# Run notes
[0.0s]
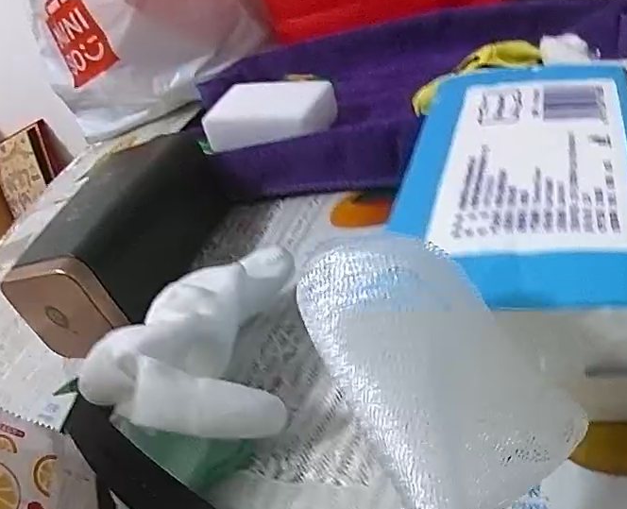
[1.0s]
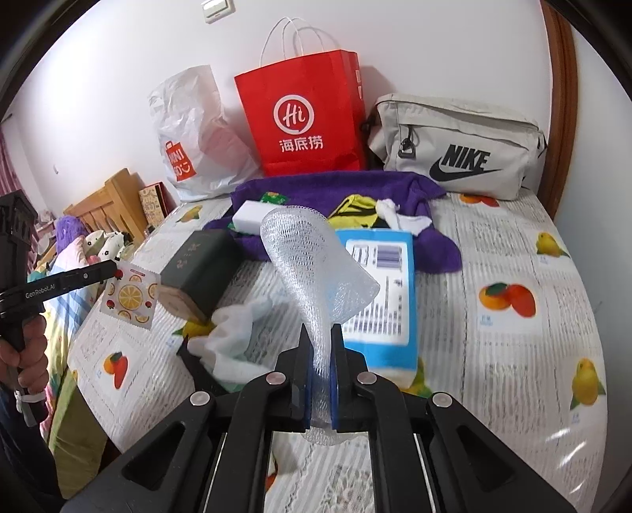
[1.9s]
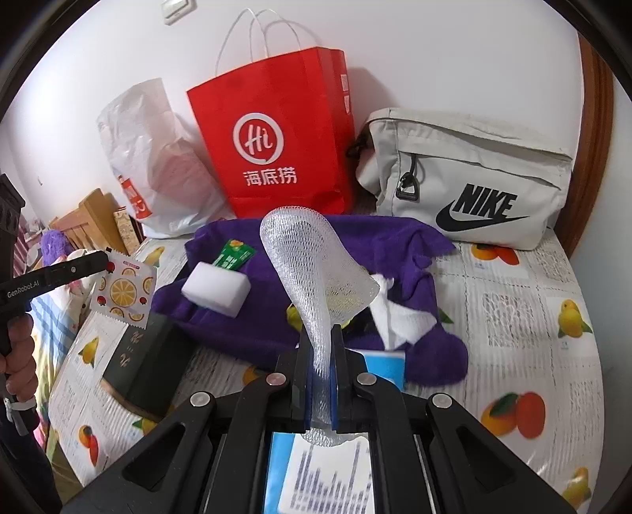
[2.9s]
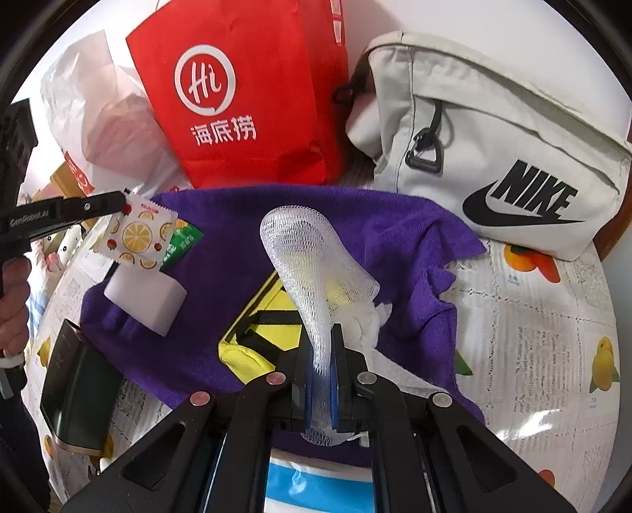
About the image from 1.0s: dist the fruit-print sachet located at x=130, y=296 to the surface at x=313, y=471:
247 mm
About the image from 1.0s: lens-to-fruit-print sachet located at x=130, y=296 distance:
200 mm
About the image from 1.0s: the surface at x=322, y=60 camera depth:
309 mm
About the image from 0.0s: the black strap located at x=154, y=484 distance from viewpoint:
196 mm
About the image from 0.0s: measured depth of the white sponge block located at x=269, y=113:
377 mm
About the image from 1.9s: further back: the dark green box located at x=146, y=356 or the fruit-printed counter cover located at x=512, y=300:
the fruit-printed counter cover
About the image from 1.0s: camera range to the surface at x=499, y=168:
327 mm
